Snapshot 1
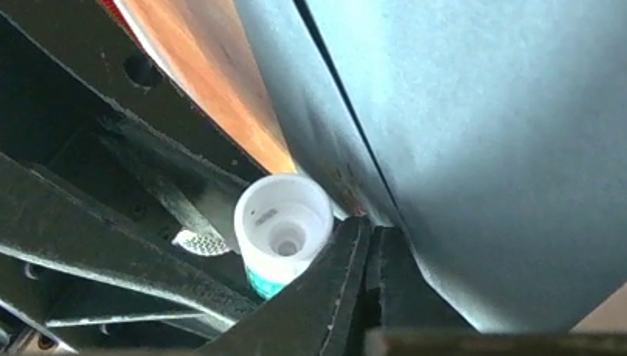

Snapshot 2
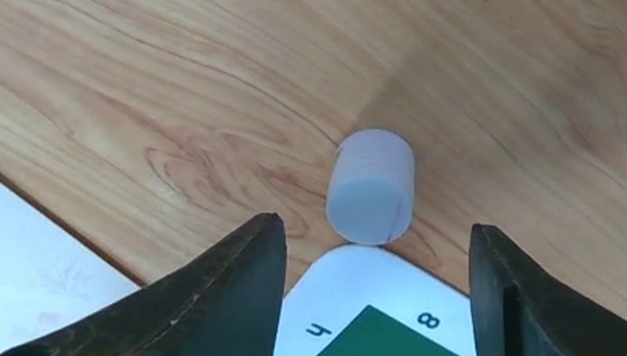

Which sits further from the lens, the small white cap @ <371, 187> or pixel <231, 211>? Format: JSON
{"value": "pixel <231, 211>"}
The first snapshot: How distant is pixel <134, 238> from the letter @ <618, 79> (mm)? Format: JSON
{"value_mm": 121}
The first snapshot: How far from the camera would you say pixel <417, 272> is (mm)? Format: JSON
{"value_mm": 108}
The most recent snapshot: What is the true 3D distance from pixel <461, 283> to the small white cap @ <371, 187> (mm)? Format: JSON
{"value_mm": 55}
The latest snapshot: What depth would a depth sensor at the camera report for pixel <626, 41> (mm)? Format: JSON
{"value_mm": 139}
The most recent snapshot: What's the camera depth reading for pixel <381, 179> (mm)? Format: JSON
{"value_mm": 148}
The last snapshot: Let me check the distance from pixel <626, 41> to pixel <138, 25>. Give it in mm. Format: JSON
{"value_mm": 110}
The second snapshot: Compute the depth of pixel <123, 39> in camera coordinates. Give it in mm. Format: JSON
{"value_mm": 160}
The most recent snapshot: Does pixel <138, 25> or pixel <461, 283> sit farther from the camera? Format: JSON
{"value": "pixel <461, 283>"}
